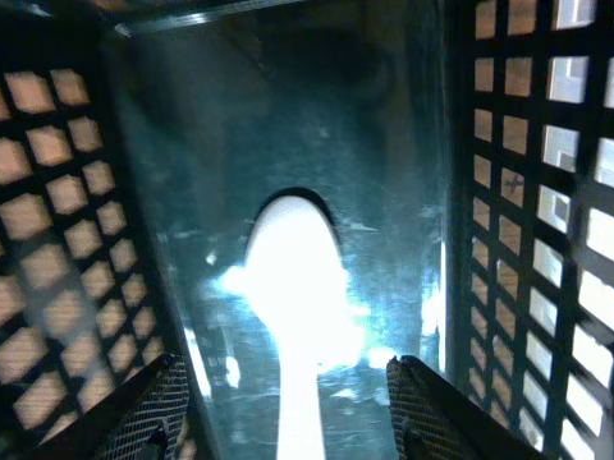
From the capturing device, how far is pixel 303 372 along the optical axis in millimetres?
167

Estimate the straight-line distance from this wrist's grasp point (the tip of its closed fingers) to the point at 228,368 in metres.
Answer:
0.079

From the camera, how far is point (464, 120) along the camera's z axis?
12.5 cm

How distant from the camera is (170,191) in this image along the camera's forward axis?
139 millimetres

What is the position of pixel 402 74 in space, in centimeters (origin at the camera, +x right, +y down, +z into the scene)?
(2.8, -4.6, 12.5)

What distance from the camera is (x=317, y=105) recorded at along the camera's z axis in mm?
128

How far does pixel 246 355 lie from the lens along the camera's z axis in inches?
6.45

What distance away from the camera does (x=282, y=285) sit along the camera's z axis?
0.149 metres

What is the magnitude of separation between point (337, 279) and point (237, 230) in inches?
1.56

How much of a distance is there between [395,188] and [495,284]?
4.2 cm

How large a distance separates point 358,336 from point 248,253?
0.053 m

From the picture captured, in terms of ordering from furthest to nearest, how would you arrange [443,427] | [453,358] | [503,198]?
[453,358], [503,198], [443,427]

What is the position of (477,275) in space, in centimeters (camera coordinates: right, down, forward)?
(5.4, 1.4, 13.5)

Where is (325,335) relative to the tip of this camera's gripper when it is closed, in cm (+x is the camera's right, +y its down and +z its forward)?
(1.4, 0.7, 6.5)

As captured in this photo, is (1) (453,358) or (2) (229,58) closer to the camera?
(2) (229,58)

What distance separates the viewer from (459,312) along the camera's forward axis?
15.3 centimetres

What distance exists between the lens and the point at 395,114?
0.129 m

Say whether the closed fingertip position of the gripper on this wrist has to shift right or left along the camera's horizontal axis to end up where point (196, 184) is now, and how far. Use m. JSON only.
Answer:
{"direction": "left", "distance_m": 0.030}

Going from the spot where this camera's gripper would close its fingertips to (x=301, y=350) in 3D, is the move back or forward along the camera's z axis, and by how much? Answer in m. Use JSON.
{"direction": "forward", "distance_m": 0.068}

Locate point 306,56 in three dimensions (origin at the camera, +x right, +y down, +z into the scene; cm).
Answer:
(0.0, -5.1, 12.3)

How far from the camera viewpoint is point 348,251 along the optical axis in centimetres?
14.6

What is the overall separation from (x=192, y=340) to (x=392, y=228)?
88 millimetres

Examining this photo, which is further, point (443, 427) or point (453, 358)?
point (453, 358)

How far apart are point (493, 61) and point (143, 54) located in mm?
98

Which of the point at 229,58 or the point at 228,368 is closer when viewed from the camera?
the point at 229,58

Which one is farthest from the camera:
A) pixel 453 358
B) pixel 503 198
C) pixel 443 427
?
pixel 453 358

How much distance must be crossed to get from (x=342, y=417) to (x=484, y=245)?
0.097m
